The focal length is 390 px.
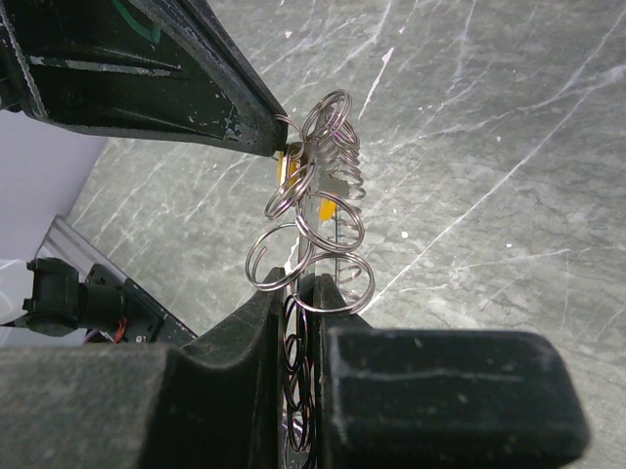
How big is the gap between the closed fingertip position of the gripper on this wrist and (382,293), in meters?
0.256

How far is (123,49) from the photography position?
0.123 metres

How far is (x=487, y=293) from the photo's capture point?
345 mm

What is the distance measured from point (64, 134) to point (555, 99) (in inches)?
30.16

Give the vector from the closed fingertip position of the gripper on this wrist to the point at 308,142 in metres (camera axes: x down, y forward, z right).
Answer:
(-0.047, -0.019, -0.001)

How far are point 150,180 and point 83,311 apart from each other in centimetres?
23.0

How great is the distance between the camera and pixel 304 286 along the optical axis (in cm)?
11.7

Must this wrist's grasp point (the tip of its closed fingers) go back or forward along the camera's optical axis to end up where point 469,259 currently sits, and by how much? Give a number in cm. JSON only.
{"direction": "forward", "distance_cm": 21.2}

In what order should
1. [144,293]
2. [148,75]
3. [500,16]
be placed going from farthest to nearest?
[144,293], [500,16], [148,75]

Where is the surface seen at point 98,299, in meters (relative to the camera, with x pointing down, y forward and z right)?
(0.093, 0.526, -0.306)

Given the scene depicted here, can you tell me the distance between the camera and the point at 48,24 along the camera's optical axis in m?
0.118

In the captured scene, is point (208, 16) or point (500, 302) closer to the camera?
point (208, 16)

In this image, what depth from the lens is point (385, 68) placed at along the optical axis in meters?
0.465

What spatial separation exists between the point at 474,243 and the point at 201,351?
1.095 ft

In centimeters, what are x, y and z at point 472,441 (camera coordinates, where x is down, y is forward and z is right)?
(1.6, 2.9, 1.2)

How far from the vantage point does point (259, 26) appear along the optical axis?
60.1 cm

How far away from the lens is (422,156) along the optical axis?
0.411 meters

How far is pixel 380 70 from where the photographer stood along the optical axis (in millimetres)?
468

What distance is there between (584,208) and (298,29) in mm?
441

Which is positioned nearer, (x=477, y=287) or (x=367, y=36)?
(x=477, y=287)

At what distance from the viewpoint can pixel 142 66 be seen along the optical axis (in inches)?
4.90

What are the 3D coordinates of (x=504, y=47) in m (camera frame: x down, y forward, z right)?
(-0.194, 0.400, 0.193)

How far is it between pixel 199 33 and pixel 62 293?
1.543ft

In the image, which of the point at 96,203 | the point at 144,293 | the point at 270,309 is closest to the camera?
the point at 270,309

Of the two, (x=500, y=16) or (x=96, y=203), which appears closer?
(x=500, y=16)

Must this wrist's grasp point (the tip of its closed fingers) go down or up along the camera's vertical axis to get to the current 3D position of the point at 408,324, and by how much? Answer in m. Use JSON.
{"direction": "down", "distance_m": 0.073}

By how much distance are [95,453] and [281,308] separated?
0.083 metres
